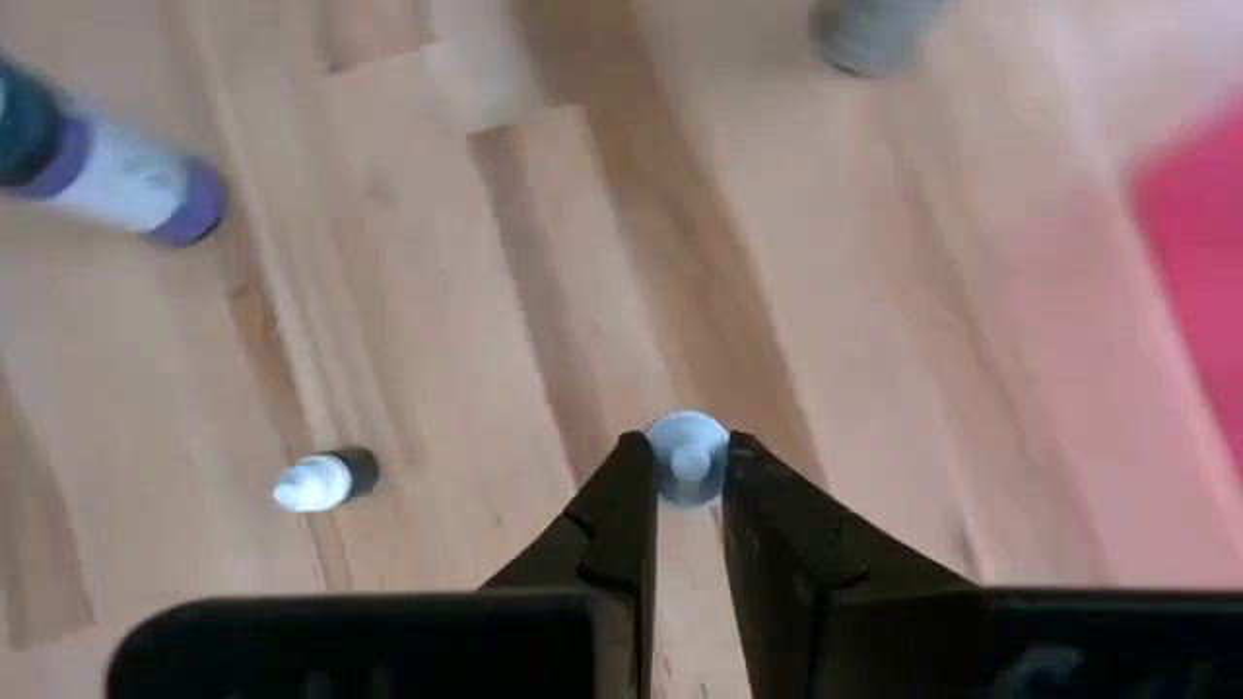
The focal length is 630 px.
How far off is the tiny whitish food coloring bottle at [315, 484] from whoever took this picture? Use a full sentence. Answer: The z-distance from the camera to the tiny whitish food coloring bottle at [315, 484] is 19.4 cm.
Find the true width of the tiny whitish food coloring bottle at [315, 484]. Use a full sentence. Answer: The real-world width of the tiny whitish food coloring bottle at [315, 484] is close to 1.7 cm.
